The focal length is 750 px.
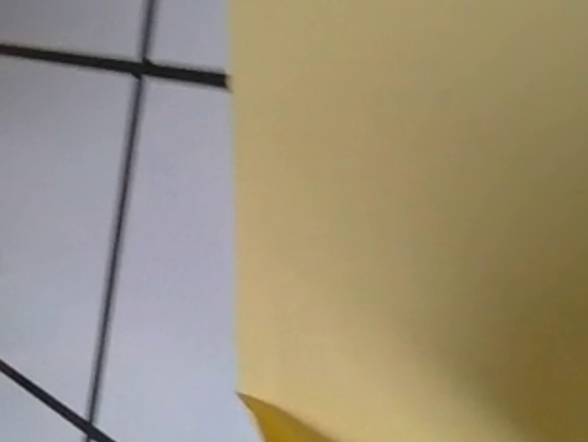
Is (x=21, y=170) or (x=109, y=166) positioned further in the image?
(x=21, y=170)

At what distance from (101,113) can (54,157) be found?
2.5 centimetres

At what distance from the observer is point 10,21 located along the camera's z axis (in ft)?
0.749

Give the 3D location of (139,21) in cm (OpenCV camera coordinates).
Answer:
(-4.0, -5.1, 19.0)

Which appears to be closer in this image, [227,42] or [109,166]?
[227,42]

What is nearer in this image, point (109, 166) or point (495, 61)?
point (495, 61)

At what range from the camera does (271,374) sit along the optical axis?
6.41 inches

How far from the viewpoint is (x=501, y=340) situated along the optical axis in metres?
0.127

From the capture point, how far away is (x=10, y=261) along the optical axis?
0.229 m

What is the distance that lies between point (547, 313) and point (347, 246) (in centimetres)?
4.1

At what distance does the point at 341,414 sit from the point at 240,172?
57mm

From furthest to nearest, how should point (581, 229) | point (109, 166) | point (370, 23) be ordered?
1. point (109, 166)
2. point (370, 23)
3. point (581, 229)

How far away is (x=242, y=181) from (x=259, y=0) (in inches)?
1.54

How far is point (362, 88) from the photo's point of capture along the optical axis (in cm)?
14.9

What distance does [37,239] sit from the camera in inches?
8.66

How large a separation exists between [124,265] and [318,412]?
6.9 centimetres

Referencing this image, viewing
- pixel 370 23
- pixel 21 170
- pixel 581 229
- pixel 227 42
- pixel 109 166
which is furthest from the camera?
pixel 21 170

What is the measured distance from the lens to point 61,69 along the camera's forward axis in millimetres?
212

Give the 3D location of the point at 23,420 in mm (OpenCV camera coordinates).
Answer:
(-85, 63, 225)

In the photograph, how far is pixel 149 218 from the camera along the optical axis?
0.618 ft

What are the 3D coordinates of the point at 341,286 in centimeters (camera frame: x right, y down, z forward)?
(0.9, 1.3, 15.1)

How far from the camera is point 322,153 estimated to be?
155 mm

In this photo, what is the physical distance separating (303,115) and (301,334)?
45 millimetres
